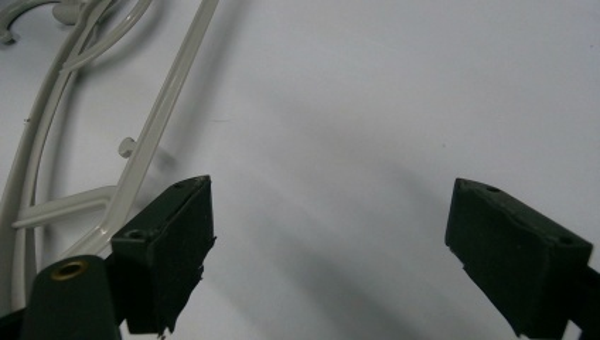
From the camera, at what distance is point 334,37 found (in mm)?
201

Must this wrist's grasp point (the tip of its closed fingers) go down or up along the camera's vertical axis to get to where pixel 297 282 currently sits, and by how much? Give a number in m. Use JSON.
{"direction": "down", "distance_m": 0.042}

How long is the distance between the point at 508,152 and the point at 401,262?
0.262ft

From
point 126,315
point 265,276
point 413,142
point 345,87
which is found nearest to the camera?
point 126,315

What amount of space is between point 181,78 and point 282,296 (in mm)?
123

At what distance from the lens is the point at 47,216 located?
14.1cm

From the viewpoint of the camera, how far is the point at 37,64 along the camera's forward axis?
21.5cm

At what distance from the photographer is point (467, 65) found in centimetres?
18.0

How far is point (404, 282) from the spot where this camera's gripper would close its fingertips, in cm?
5.6

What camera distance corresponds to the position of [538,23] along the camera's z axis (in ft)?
0.626

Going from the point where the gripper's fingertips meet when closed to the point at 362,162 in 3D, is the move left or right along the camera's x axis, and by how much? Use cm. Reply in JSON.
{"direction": "right", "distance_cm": 2.3}

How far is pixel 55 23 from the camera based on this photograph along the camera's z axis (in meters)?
0.235

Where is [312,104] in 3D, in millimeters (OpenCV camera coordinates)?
(7, -38, 177)

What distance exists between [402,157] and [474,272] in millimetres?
81

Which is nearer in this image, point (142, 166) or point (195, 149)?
point (142, 166)

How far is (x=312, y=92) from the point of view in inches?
7.11

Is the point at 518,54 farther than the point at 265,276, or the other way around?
the point at 518,54

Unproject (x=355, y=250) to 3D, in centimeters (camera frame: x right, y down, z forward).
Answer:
(2.5, 3.6, 13.6)

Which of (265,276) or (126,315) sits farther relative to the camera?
(265,276)

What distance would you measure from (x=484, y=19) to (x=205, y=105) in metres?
0.185

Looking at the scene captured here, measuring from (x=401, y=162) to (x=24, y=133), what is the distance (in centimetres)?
20.2

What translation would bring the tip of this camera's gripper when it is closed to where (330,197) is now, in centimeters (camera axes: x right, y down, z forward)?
(0.6, 0.7, 3.7)

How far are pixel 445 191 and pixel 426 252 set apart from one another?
1.24 inches

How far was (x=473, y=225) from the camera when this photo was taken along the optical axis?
0.081 m

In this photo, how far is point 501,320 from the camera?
11.8cm

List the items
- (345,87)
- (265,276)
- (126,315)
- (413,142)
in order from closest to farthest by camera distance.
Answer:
(126,315), (265,276), (413,142), (345,87)

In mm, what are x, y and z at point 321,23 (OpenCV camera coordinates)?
(15, -99, 209)
